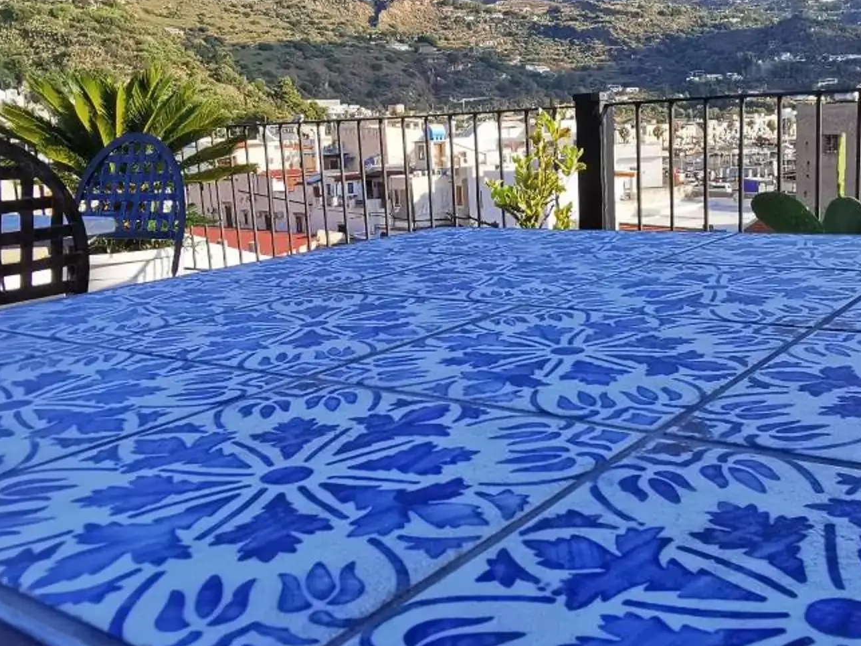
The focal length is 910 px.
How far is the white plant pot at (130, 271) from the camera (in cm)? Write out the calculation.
Opposite edges: (89, 272), (171, 263)
Physical size ≈ 34.0 cm
Size in the image = sqrt((171 - 89)^2 + (272 - 263)^2) = 82 px
Depth = focal length * physical size / size in the image = 910 * 34.0 / 82 = 377.3 cm
